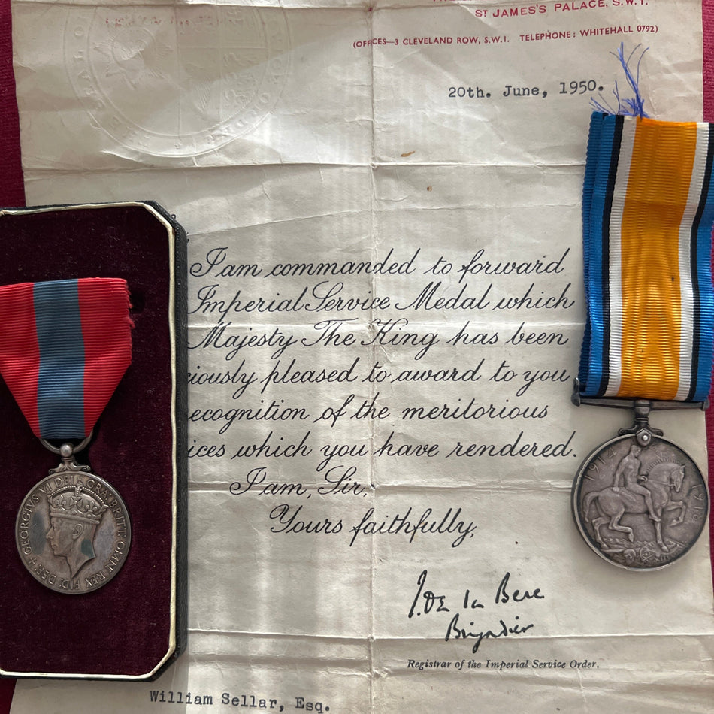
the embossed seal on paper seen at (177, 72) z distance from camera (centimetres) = 25.4
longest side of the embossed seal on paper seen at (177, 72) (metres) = 0.062
